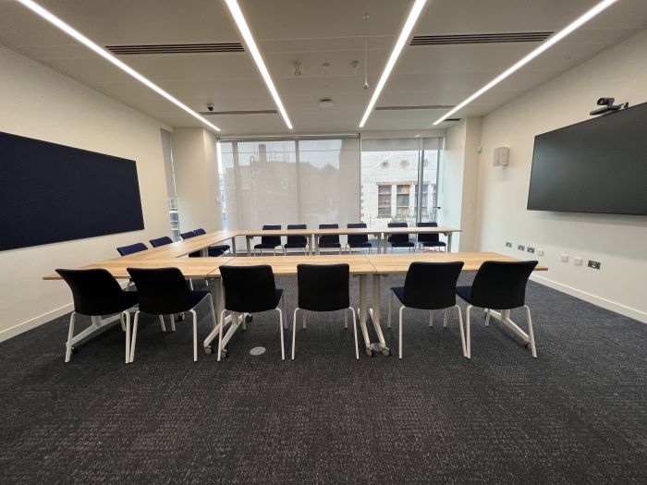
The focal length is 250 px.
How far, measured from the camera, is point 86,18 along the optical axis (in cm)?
230

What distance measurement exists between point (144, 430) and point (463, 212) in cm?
641

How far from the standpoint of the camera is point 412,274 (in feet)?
7.06

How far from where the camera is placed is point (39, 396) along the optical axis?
1.89 metres

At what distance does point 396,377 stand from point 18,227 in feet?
13.9

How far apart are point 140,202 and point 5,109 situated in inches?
81.3

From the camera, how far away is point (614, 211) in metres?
2.91

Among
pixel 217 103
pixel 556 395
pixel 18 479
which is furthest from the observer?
pixel 217 103

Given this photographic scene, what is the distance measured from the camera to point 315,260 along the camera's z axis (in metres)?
2.76

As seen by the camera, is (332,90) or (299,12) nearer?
(299,12)

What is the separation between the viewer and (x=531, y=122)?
421 cm

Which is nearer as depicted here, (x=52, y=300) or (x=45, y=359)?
(x=45, y=359)

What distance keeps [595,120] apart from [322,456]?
4.53 m

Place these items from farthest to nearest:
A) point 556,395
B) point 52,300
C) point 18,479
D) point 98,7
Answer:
1. point 52,300
2. point 98,7
3. point 556,395
4. point 18,479

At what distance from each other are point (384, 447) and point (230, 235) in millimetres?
4444

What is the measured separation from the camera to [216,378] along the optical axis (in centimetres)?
207

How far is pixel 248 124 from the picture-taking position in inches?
222

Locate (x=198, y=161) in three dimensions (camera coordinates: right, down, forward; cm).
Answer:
(-294, -191, 596)

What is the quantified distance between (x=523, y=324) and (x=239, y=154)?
6.71m

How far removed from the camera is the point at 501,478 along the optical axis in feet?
4.24

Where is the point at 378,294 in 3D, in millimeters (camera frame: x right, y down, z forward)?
(558, 526, 2584)

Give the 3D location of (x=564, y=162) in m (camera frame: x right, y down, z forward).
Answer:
(3.31, -1.10, 3.49)

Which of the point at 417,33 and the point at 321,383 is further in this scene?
the point at 417,33
